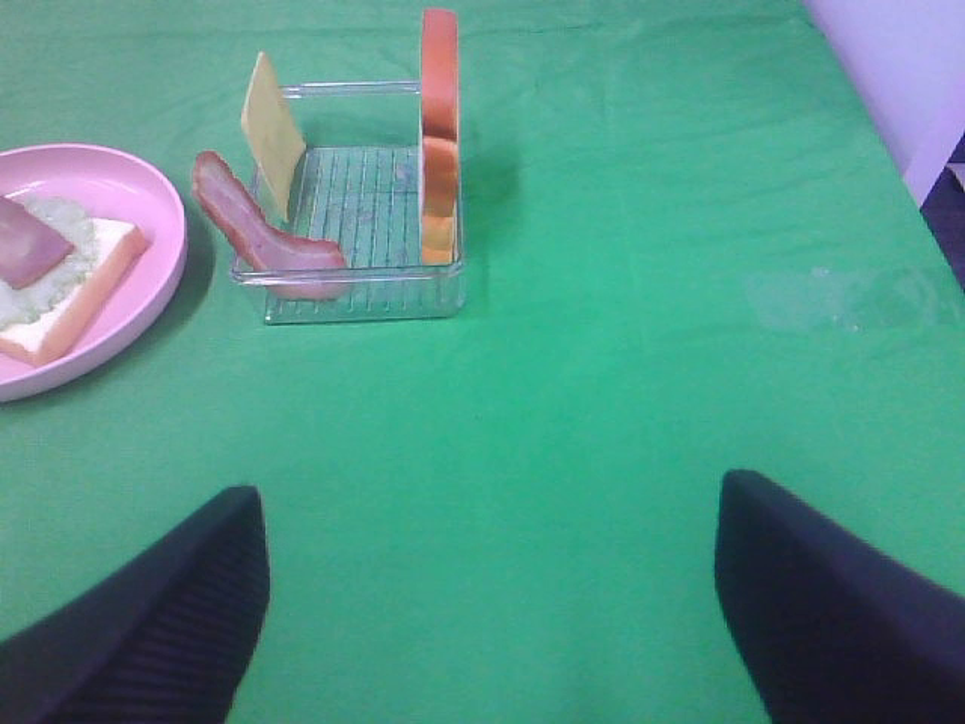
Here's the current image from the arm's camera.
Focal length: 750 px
- If I slice the image with a vertical cut through the gripper, which piece, left or right, would contain the reddish bacon strip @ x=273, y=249?
A: right B: left
- B
- If you kept only the pixel columns with index above width / 2, would the reddish bacon strip still be visible?
A: no B: yes
- A
